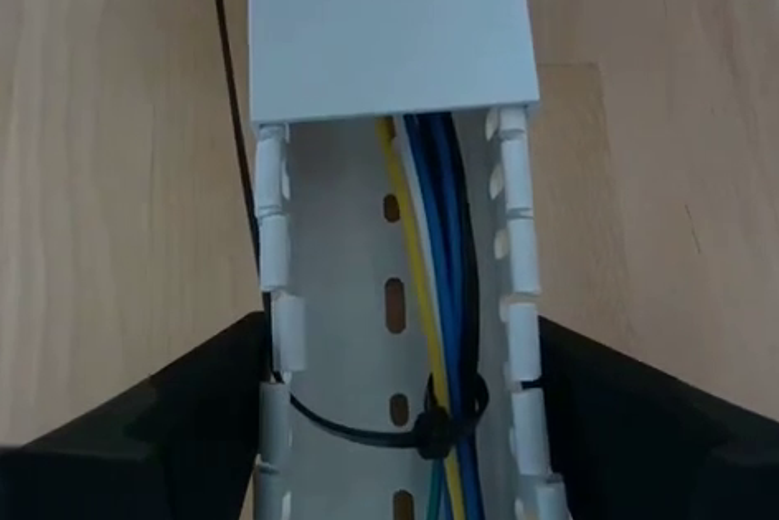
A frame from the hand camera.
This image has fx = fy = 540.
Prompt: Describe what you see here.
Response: A partly covered white slotted channel lies on a wooden surface, with yellow, white, blue, black and green cables running through it and a black tie around the bundle, while dark gripper parts show at the lower left and right.

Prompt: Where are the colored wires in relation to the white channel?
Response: The wires are inside the channel, running along its length.

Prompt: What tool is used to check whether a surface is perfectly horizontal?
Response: A spirit level

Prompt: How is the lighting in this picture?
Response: It is rather dim, and the dark areas at the lower left and right show little detail.

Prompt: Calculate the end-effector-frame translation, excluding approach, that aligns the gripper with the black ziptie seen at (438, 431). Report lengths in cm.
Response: right 0.7 cm / down 1.8 cm

